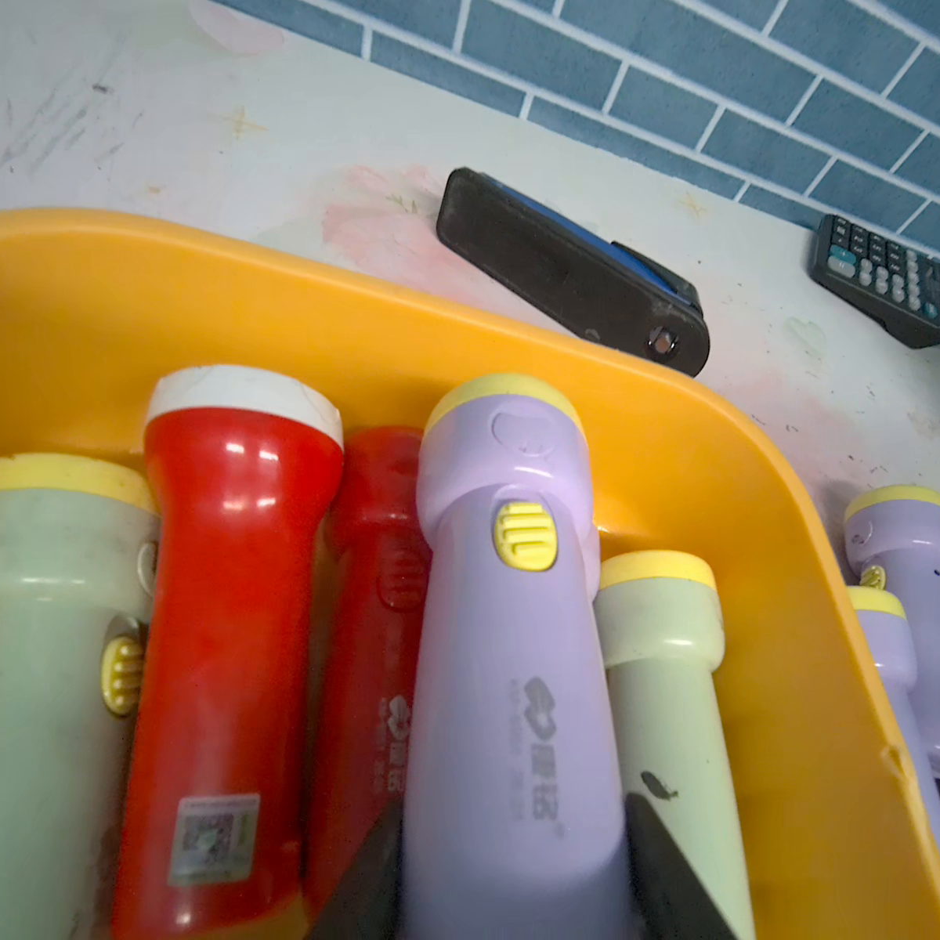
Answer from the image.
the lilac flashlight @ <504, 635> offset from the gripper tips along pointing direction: 0.011 m
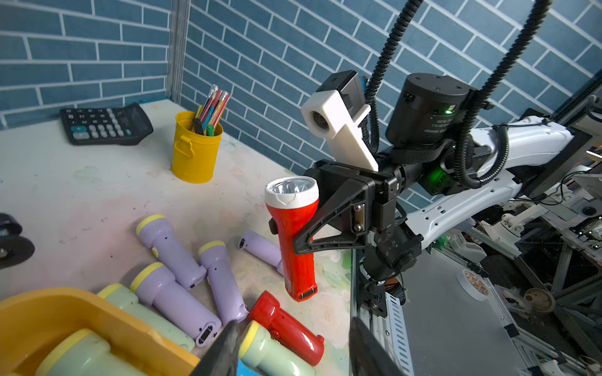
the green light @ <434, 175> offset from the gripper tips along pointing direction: 0.180 m
